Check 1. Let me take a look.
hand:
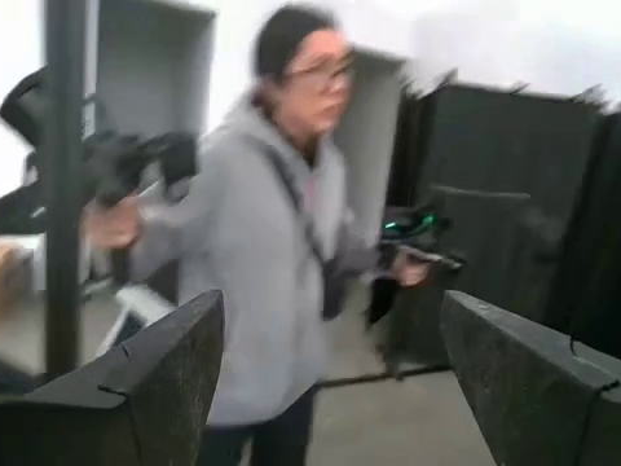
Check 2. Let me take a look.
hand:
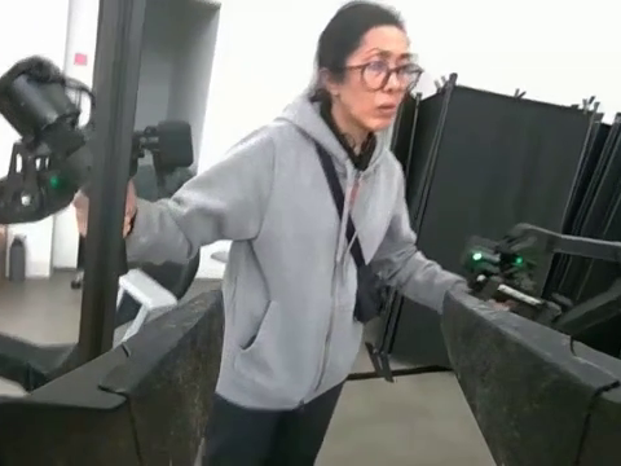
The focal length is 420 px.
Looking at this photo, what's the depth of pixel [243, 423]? About 0.91 m
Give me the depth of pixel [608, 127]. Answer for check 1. About 2.45 m
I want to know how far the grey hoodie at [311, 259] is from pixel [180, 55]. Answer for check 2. About 3.18 m
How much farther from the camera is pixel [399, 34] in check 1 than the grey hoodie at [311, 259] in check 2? 2.48 m
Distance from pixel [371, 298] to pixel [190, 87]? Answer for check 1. About 2.24 m
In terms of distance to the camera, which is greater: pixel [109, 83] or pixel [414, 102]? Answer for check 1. Pixel [109, 83]
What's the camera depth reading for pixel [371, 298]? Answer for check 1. About 3.11 m
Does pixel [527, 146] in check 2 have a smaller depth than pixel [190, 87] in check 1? Yes
